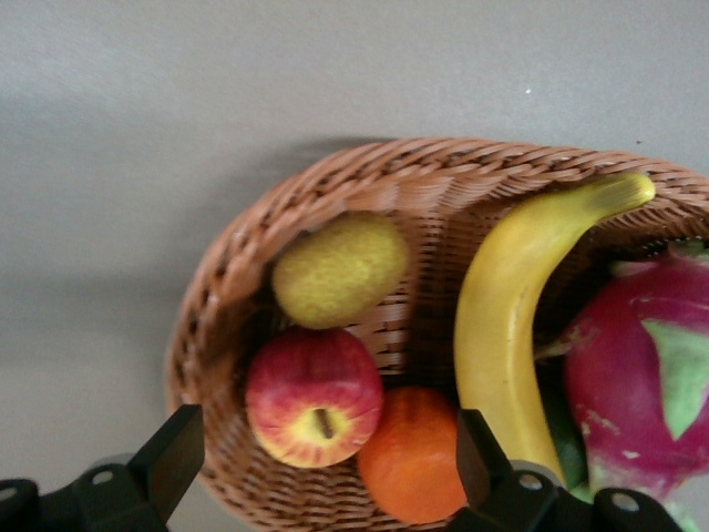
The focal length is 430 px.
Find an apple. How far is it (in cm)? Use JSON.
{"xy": [314, 381], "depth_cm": 19.9}
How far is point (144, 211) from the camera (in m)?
0.23
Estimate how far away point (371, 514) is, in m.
0.27
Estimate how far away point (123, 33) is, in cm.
20.6
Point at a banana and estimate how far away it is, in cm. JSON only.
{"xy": [515, 259], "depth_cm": 21.0}
